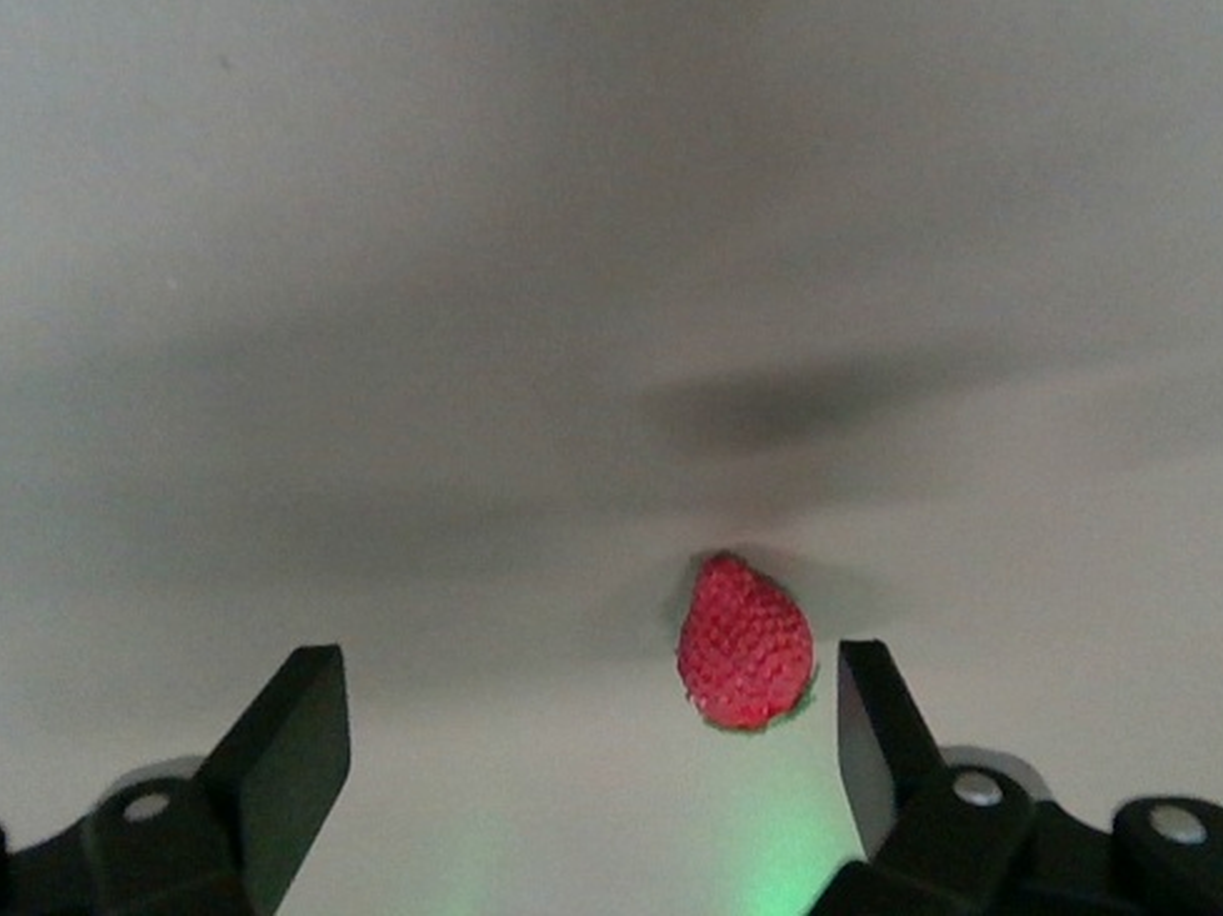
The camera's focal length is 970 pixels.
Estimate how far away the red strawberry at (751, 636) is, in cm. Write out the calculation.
Real span ≈ 3.3 cm
Edge pixels: (724, 727), (769, 579)
Span in pixels = √((769 - 724)² + (727 - 579)²) = 155 px
Depth = focal length × real span / span in pixels = 970 × 3.3 / 155 = 20.7 cm
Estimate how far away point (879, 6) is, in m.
0.145
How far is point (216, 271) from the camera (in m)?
0.182
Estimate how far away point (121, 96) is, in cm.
16.2
